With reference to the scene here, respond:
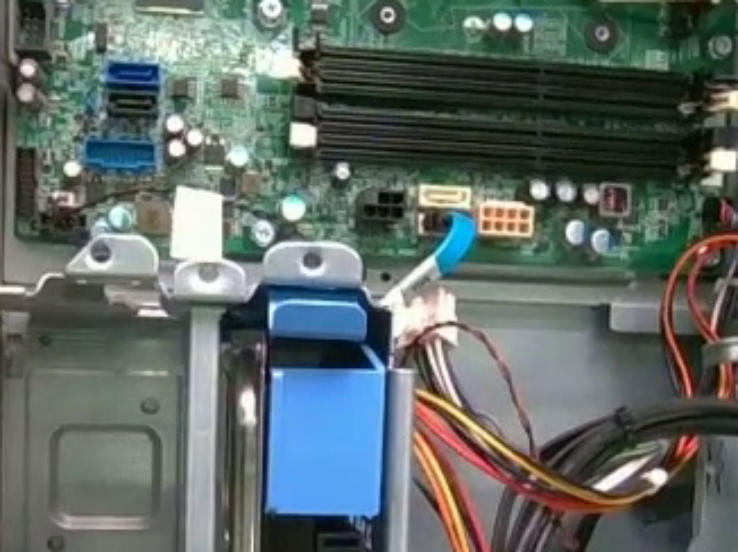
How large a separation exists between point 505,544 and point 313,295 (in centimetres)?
14.6

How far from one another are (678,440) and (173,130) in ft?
0.618

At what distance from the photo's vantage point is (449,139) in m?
0.308

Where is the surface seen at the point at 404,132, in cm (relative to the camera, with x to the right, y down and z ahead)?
(1.1, -4.6, 30.5)

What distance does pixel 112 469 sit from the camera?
297mm

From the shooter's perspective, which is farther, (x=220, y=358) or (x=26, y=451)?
(x=26, y=451)

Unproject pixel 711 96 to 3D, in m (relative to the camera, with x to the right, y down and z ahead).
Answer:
(0.114, -0.059, 0.318)

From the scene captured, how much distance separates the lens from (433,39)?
0.314m

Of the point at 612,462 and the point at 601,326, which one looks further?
the point at 601,326

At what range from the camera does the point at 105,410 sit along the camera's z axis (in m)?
0.298

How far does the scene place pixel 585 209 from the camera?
1.051 ft

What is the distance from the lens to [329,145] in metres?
0.299

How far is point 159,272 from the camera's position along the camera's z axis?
0.155 meters

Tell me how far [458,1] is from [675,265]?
0.115 metres

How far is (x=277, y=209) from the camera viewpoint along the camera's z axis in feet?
0.974

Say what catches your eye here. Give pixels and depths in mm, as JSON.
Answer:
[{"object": "disk", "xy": [322, 426], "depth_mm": 158}]

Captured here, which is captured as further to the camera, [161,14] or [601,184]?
[601,184]

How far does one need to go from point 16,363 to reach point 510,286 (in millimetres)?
173
